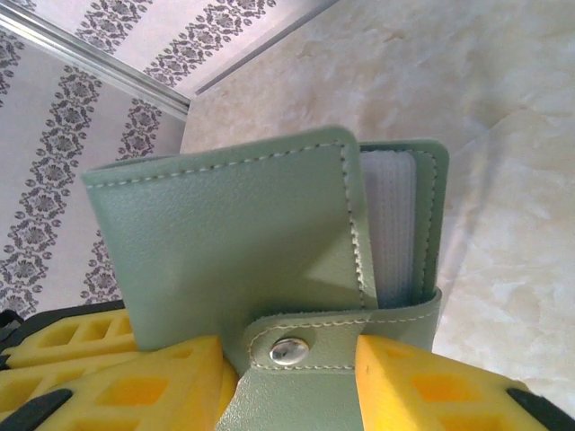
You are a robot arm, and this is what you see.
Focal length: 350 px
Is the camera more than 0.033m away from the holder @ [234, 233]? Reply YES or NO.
YES.
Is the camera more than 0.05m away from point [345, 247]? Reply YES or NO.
YES.
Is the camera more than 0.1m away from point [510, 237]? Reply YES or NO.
YES.
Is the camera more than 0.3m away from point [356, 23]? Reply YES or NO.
YES.
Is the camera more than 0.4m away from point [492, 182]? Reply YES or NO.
NO.
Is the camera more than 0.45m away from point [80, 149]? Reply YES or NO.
YES.
